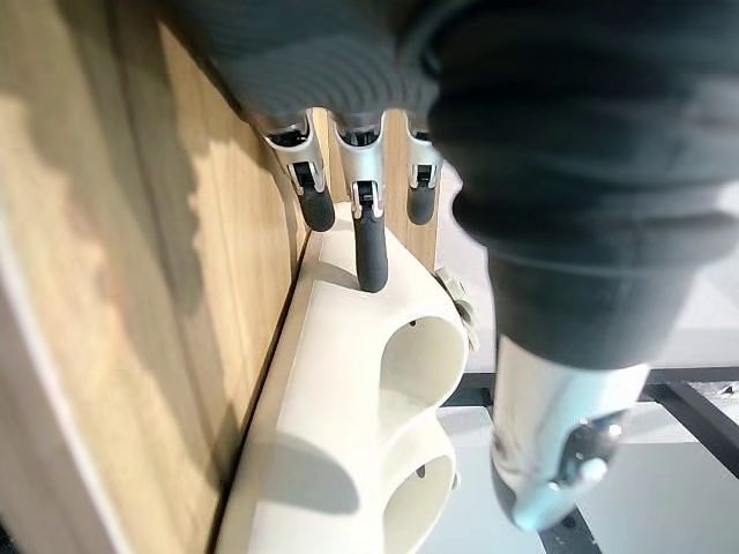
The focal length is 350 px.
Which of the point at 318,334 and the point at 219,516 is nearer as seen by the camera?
the point at 219,516

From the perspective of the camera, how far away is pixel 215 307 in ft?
0.214

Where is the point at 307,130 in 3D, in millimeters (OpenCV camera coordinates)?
(-19, -40, 89)

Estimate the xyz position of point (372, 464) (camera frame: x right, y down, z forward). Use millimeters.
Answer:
(-2, 50, 96)

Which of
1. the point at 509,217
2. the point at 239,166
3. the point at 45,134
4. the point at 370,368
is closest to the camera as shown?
the point at 45,134

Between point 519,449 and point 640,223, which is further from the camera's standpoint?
point 519,449

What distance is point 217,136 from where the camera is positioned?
63 millimetres

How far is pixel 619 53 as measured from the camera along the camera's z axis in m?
0.041

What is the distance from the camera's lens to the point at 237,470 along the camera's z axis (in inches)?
3.35

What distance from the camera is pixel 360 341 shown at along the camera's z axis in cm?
11.6

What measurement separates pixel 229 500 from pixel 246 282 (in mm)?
51

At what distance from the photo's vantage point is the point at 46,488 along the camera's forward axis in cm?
3.6

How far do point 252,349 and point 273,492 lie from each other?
0.034m

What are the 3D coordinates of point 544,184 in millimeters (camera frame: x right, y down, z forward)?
(23, -14, 50)

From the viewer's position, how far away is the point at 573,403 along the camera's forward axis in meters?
0.062

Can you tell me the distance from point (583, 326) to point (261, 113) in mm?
74

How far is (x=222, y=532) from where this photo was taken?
75mm

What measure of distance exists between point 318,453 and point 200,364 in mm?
41

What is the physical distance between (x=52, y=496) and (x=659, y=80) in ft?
0.280

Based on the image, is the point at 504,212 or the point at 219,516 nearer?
the point at 504,212

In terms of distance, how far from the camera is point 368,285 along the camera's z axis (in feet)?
0.437

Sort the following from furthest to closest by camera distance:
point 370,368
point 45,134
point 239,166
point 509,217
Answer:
point 370,368 → point 239,166 → point 509,217 → point 45,134
